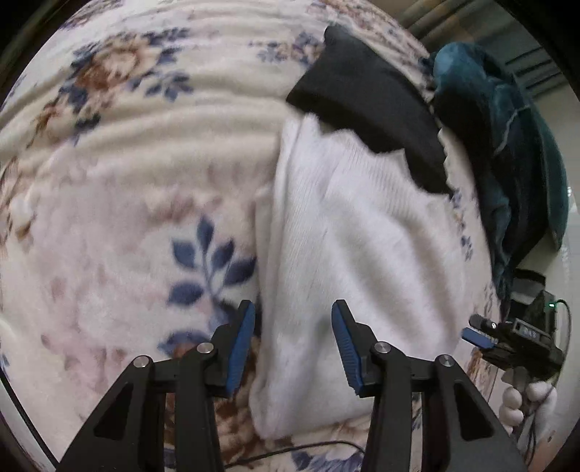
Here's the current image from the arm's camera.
farther of the surface at <338, 201> and the surface at <135, 314>: the surface at <338, 201>
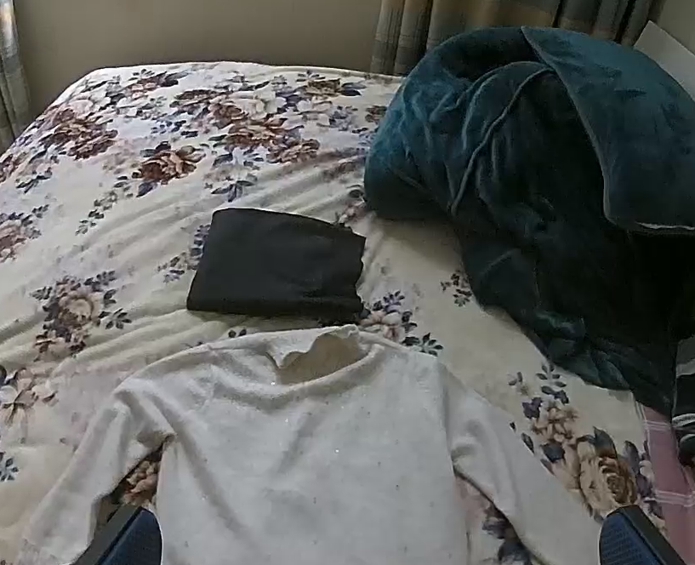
farther of the surface at <310, 39> and the surface at <538, 140>: the surface at <310, 39>
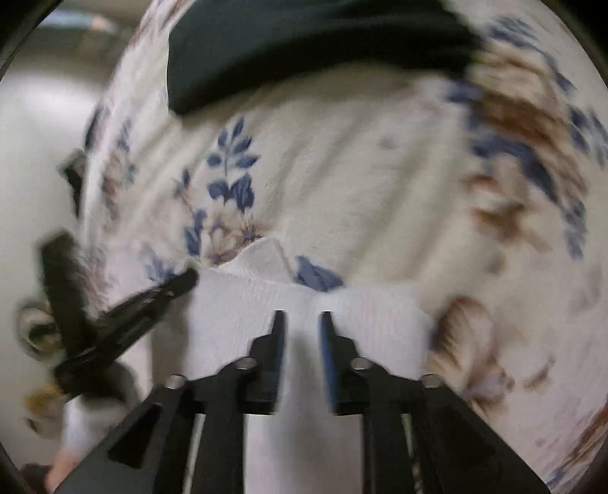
farther of the surface at <474, 144> and the surface at <180, 274>: the surface at <180, 274>
